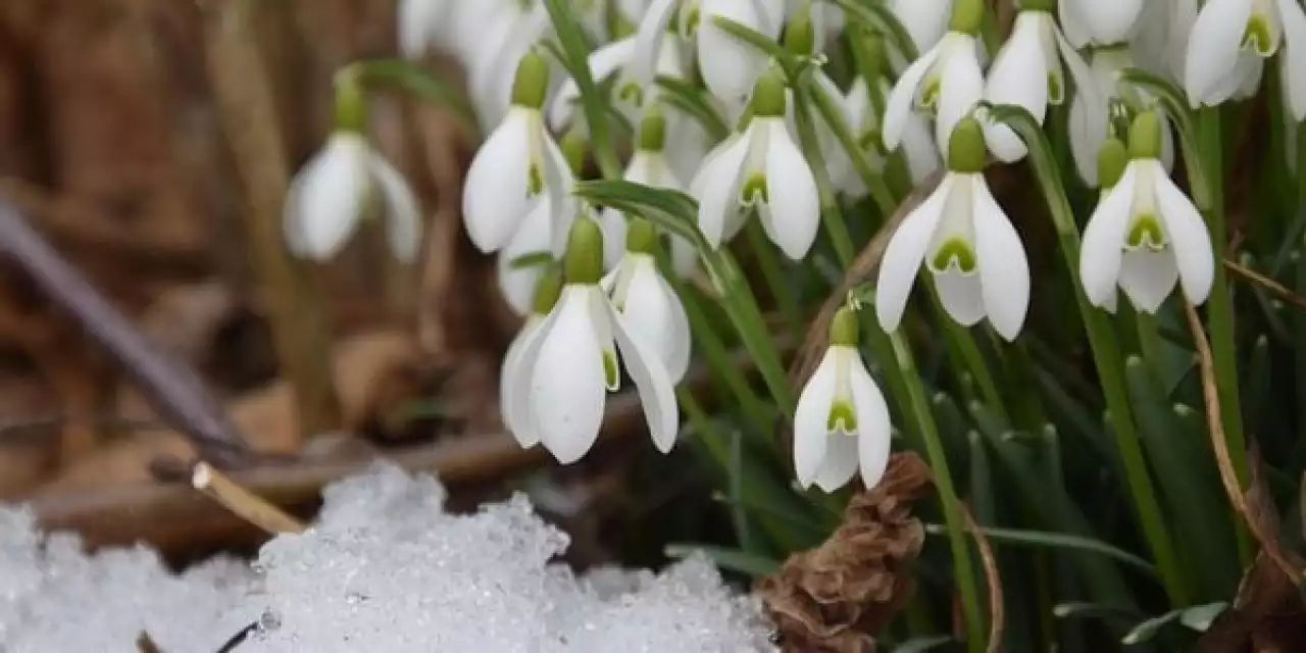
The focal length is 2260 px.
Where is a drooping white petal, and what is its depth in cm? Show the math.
Location: (568, 379)
Edge pixels: (564, 464), (573, 286)
Size in the image = √((573 - 564)² + (464 - 286)²) = 178 px
Actual size ≈ 2.2 cm
Depth = focal length × actual size / size in the image = 2260 × 2.2 / 178 = 27.9 cm
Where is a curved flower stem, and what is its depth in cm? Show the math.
Location: (1102, 357)
Edge pixels: (1024, 110), (1181, 604)
Size in the image = √((1181 - 1024)² + (604 - 110)²) = 518 px
Actual size ≈ 6.7 cm
Depth = focal length × actual size / size in the image = 2260 × 6.7 / 518 = 29.2 cm
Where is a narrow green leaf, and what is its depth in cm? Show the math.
Location: (1055, 542)
Edge pixels: (927, 523), (1155, 568)
Size in the image = √((1155 - 927)² + (568 - 523)²) = 232 px
Actual size ≈ 3.1 cm
Depth = focal length × actual size / size in the image = 2260 × 3.1 / 232 = 30.2 cm
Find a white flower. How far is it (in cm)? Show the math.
Location: (584, 363)
Edge pixels: (576, 460), (587, 219)
Size in the image = √((587 - 576)² + (460 - 219)²) = 241 px
Actual size ≈ 3.0 cm
Depth = focal length × actual size / size in the image = 2260 × 3.0 / 241 = 28.1 cm
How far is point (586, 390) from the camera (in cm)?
28.4
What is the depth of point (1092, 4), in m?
0.28
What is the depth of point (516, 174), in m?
0.31
